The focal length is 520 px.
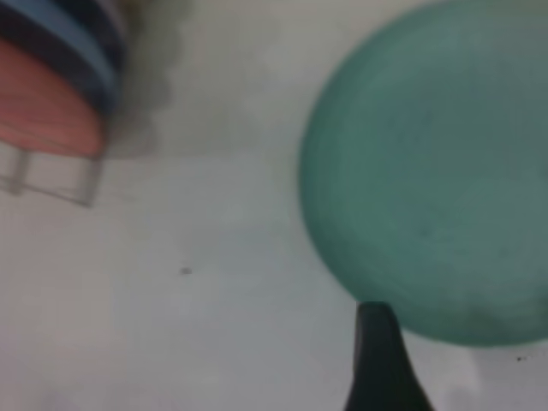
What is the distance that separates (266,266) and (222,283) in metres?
0.033

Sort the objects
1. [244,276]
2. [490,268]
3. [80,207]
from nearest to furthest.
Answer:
1. [490,268]
2. [244,276]
3. [80,207]

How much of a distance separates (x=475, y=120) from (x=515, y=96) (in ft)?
0.076

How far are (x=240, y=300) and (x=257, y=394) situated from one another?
0.056 metres

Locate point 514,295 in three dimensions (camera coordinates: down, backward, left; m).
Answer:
(0.043, -0.264, -0.123)

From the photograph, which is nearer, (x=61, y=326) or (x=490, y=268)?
(x=490, y=268)

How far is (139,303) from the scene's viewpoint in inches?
14.14

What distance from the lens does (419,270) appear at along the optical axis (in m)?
0.285

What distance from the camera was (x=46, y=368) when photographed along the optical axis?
0.379 metres

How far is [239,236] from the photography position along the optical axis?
34.0 cm

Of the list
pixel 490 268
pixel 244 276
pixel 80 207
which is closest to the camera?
pixel 490 268

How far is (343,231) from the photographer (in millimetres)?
307

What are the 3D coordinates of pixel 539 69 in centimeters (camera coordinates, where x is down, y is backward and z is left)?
(-7.6, -28.3, -14.5)

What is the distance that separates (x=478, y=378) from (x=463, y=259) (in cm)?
6.0

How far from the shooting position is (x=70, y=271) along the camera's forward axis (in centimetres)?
39.1

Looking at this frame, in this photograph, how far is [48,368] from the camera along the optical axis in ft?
1.241

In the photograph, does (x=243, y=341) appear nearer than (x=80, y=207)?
Yes

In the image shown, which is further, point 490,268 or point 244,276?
point 244,276

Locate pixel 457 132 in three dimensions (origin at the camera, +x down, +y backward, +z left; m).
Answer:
(-0.043, -0.293, -0.105)

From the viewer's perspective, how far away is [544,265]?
0.261 meters

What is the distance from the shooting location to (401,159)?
302 mm

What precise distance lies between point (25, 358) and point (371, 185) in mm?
283

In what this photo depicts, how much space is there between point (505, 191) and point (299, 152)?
12.2 centimetres
